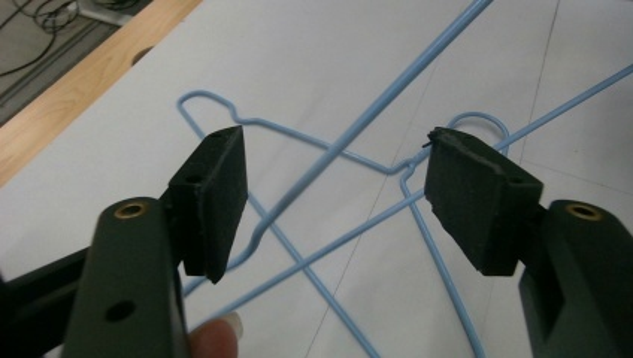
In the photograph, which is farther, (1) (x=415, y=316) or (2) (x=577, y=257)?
(1) (x=415, y=316)

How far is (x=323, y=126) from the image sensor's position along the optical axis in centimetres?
28.9

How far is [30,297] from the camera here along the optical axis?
0.209ft

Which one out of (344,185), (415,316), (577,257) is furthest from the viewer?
(344,185)

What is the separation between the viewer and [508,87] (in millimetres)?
294

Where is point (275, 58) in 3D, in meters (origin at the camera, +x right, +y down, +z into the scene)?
(-0.043, -0.126, 0.340)

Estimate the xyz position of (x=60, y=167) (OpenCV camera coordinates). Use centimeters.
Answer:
(-23.0, -1.0, 28.9)

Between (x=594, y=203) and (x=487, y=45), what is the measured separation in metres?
0.179

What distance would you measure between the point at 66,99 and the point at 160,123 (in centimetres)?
15.1

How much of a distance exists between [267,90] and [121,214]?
0.261m

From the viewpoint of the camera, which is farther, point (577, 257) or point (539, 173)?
point (539, 173)

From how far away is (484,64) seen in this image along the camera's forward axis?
0.310 meters

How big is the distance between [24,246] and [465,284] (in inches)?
12.93

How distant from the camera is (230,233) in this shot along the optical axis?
9.5 cm

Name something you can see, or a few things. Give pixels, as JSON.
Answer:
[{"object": "crossed wires", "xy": [329, 152]}]

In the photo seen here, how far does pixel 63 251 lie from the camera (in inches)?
9.70

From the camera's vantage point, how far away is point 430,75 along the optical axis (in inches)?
12.17

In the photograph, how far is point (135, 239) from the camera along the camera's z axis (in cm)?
6.5
